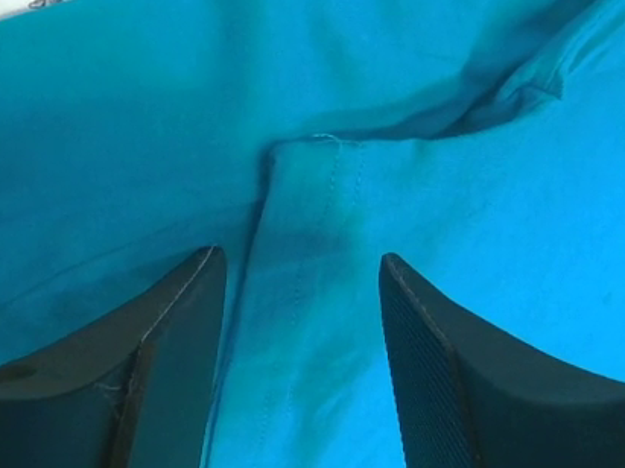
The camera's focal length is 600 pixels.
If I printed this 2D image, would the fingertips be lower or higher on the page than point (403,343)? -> higher
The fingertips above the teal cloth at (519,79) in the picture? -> no
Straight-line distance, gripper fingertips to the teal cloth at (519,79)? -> 78 mm
